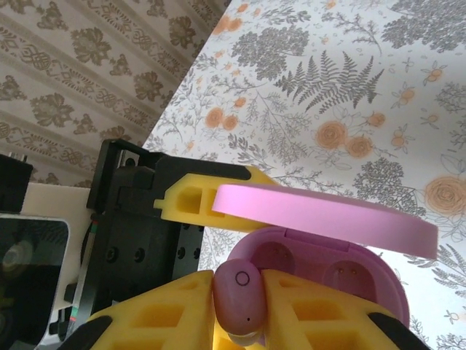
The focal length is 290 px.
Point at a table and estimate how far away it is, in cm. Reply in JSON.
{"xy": [349, 87], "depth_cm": 38.3}
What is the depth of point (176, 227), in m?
0.15
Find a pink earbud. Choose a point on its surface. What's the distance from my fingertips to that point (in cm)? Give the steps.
Where the fingertips would meet: pixel (238, 283), depth ~ 9.3 cm
Pink earbud: pixel (239, 286), depth ~ 8.0 cm
Forward = object depth - fingertip depth = 8.0 - 9.3 = -1.3 cm
Right of the fingertips ~ 0.0 cm
Down from the fingertips ~ -0.4 cm
Distance = sqrt(forward**2 + right**2 + down**2) = sqrt((-1.3)**2 + 0.0**2 + (-0.4)**2) = 1.4 cm
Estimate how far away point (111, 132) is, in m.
0.62
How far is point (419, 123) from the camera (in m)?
0.32
